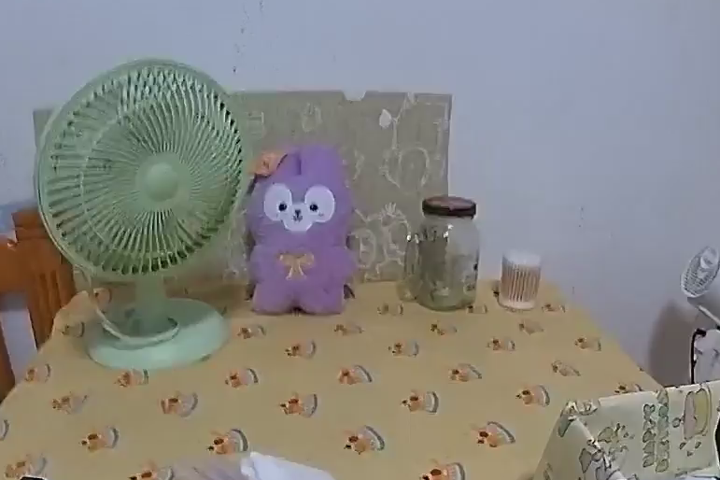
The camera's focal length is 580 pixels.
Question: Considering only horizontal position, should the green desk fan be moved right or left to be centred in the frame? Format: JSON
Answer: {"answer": "right"}

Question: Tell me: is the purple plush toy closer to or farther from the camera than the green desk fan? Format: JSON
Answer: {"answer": "farther"}

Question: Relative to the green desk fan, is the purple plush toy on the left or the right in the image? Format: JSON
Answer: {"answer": "right"}

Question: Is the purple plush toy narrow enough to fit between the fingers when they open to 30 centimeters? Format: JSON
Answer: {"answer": true}

